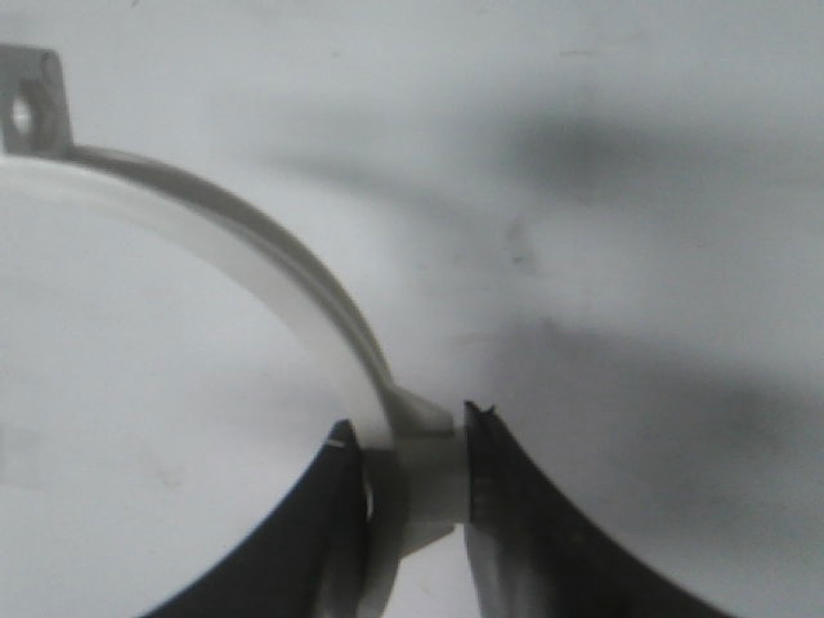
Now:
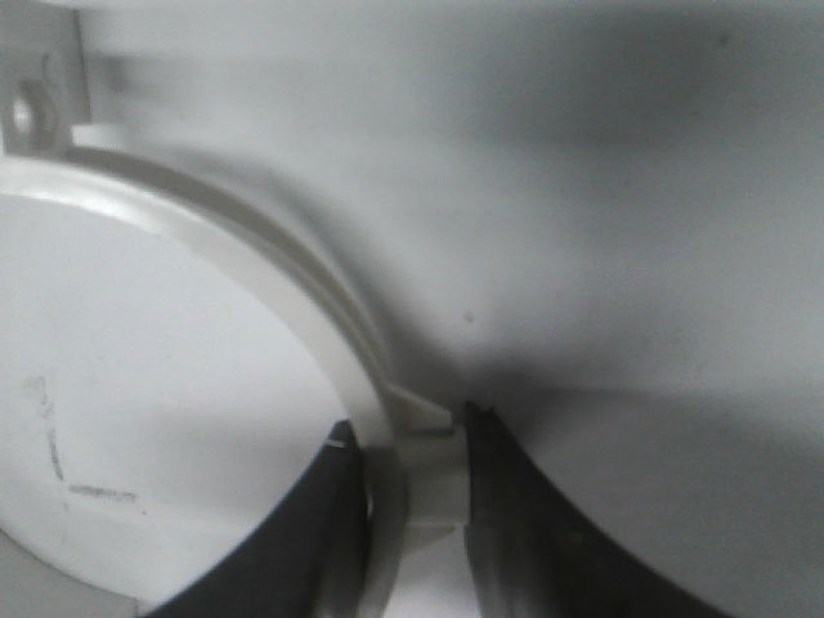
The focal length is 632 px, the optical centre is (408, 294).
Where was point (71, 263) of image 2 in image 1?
out of view
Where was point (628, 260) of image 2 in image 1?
[302, 181]
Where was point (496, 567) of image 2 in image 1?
on the gripper
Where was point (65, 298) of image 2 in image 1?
out of view
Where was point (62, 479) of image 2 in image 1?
out of view
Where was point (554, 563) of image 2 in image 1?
on the gripper
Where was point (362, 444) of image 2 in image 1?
on the gripper
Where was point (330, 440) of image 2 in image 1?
on the gripper
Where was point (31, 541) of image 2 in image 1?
out of view
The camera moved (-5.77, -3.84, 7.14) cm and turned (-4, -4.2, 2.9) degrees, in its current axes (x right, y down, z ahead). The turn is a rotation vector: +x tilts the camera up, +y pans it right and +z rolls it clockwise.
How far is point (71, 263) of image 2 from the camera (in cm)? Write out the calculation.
In image 1: out of view, so can't triangulate
Depth by eye ≈ 12.9 cm
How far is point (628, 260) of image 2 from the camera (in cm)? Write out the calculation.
In image 1: (302, 181)
Lens distortion: small
With the camera's turn undone = (302, 181) rotated by (4, 4.2, -2.9) degrees = (341, 141)
Parallax in x = 341 - 628 = -287 px
Pixels from centre = 341 - 408 = -67 px
Depth = (focal length · move right - pixels from centre · move ahead) / parallax = (632 · (-5.77) - (-67) · 7.14) / (-287) = (-3646.64 - (-478.38)) / (-287) = -3168.26 / (-287) = 11.0 cm
